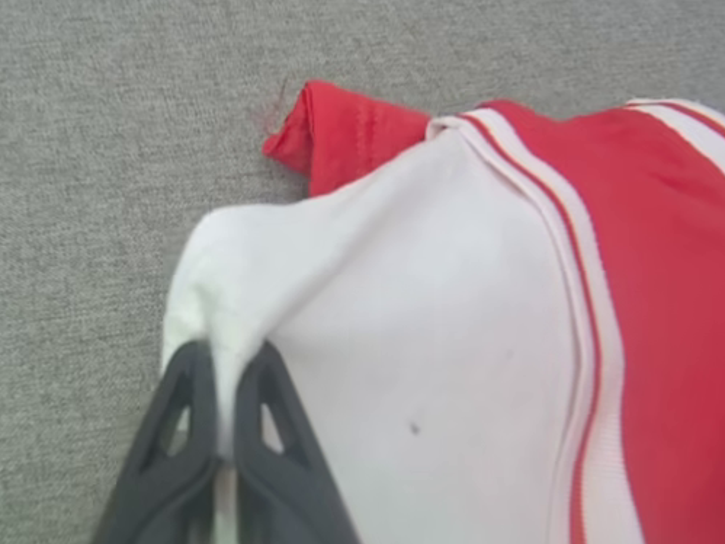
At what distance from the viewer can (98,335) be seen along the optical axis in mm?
167

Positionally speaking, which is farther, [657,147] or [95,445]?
[657,147]

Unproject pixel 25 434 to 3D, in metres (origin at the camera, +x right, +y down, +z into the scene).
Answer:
(-0.077, 0.037, 0.152)

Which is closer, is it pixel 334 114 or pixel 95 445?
pixel 95 445

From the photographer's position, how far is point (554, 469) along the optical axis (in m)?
0.17

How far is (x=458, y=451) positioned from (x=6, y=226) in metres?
0.12

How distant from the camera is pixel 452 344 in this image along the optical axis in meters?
0.17

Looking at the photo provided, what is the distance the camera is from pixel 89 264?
0.576ft

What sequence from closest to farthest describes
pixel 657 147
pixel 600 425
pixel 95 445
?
pixel 95 445, pixel 600 425, pixel 657 147

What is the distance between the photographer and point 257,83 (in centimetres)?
21.9

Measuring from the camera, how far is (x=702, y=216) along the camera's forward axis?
0.713 feet

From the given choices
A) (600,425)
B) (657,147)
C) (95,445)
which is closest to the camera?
(95,445)

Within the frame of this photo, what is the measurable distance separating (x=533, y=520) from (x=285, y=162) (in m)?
0.11

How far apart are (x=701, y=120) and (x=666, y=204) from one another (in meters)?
0.04

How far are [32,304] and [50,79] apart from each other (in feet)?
0.24

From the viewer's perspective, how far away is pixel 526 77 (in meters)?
0.25

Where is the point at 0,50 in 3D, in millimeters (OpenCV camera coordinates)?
(-109, -67, 204)

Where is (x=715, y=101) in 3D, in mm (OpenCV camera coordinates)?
(119, -58, 265)

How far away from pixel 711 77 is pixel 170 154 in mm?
192

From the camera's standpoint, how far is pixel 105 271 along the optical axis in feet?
0.58

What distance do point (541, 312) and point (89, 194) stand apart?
12.0 centimetres

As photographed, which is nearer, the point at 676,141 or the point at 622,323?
the point at 622,323

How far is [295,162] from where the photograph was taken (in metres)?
0.20
